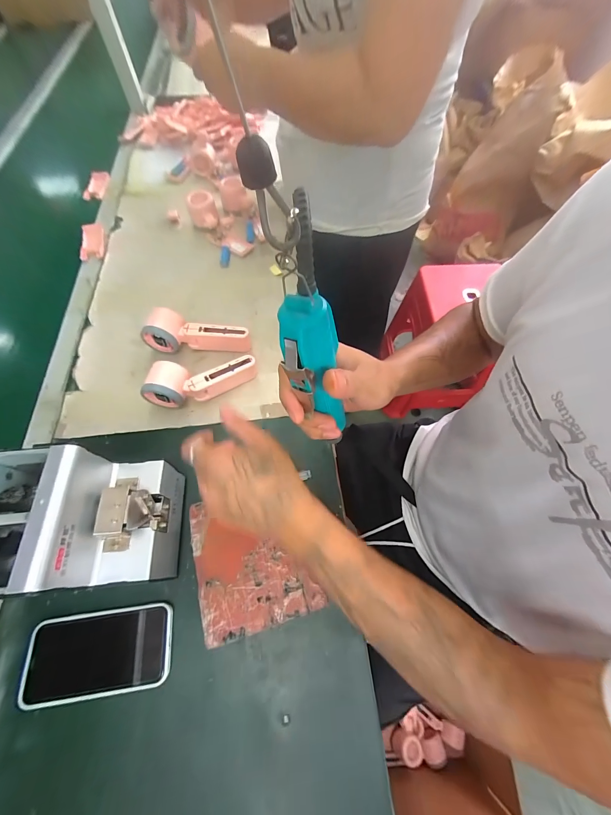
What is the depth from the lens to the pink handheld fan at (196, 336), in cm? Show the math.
Opposite edges: (144, 325), (249, 351)
Physical size across the line of sight ≈ 18.0 cm
Size in pixels = √((249 − 144)² + (351 − 325)²) = 108 px
Focal length ≈ 300 px
Depth = focal length × physical size / size in pixels = 300 × 18.0 / 108 = 50.0 cm
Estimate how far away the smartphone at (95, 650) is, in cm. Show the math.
Opposite edges: (23, 668), (171, 641)
Physical size across the line of sight ≈ 16.2 cm
Size in pixels = √((171 − 23)² + (668 − 641)²) = 150 px
Depth = focal length × physical size / size in pixels = 300 × 16.2 / 150 = 32.4 cm
